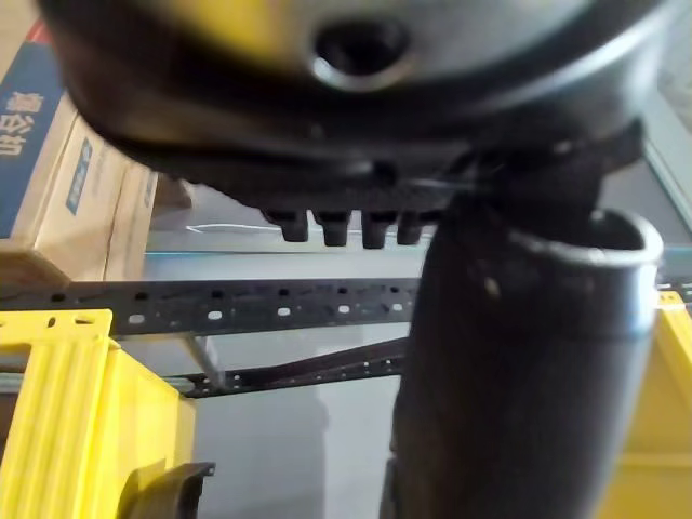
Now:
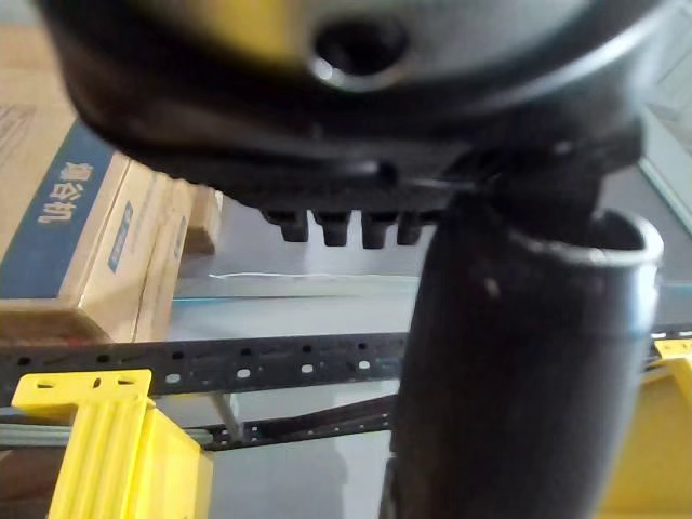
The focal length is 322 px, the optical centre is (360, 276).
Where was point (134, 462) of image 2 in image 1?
[97, 402]
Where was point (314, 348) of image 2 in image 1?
[291, 292]
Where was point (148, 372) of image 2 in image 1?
[109, 312]
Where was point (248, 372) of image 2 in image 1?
[219, 314]
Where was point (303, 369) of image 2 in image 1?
[279, 312]
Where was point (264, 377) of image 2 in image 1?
[237, 320]
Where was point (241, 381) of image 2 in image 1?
[213, 323]
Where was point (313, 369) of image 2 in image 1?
[290, 312]
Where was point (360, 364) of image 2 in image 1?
[340, 309]
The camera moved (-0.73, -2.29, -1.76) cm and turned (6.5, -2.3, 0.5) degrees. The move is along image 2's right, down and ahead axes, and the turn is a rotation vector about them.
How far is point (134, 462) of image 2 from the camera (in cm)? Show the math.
Same point in image 1: (97, 402)
Lens distortion: small
Without the rotation = (97, 402) rotated by (-6.5, 2.3, -0.5) degrees = (106, 444)
Shift in x = 106 - 134 = -28 px
Pixels from centre = 106 - 360 = -254 px
Depth = (focal length × move right - pixels from centre × move ahead) / shift = (322 × (-0.73) - (-254) × (-1.76)) / (-28) = (-235.06 - 447.04) / (-28) = -682.1 / (-28) = 24.4 cm
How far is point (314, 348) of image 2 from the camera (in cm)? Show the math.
Same point in image 1: (291, 292)
Lens distortion: small
Without the rotation = (291, 292) rotated by (-6.5, 2.3, -0.5) degrees = (304, 329)
Shift in y = 329 - 348 = -19 px
Pixels from centre = 329 - 276 = 53 px
Depth = (focal length × move down - pixels from centre × move ahead) / shift = (322 × (-2.29) - 53 × (-1.76)) / (-19) = (-737.38 - (-93.28)) / (-19) = -644.1 / (-19) = 33.9 cm
